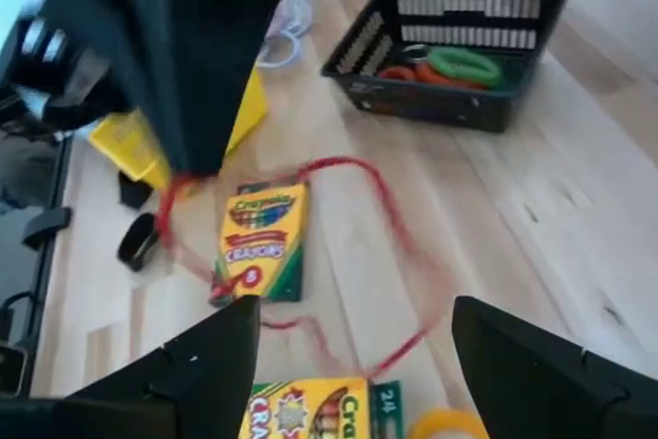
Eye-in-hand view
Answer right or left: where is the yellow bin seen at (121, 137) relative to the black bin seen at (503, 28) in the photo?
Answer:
left
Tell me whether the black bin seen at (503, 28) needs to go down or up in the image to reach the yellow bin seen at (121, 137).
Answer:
down
